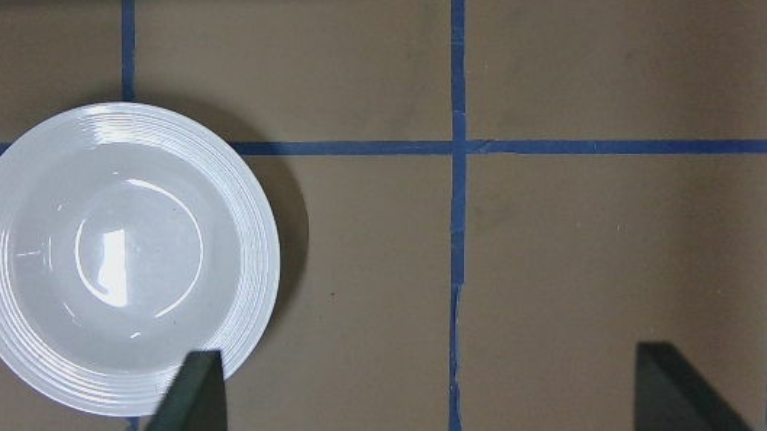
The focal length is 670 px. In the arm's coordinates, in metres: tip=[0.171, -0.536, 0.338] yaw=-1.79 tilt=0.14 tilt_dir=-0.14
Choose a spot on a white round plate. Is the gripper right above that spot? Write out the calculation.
White round plate: pixel (12, 248)
Where the gripper would land: (399, 207)
Error right in the image ≈ -0.278 m
Error up in the image ≈ -0.022 m
Image right, in the arm's axes = (cos(yaw), sin(yaw)) = (cos(-1.79), sin(-1.79)) = (-0.217, -0.976)
Image up, in the arm's axes = (-sin(yaw), cos(yaw)) = (0.976, -0.217)
Move = error right × image right + error up × image up = -0.278 × (-0.217, -0.976) + (-0.022) × (0.976, -0.217) = (0.039, 0.276) m
Target = tip + move = (0.171, -0.536) + (0.039, 0.276) = (0.210, -0.260) m
Distance to move = √(0.039² + 0.276²) = 0.279 m
Lined up (within 0.02 m)? 0.279 ≥ 0.02, so no
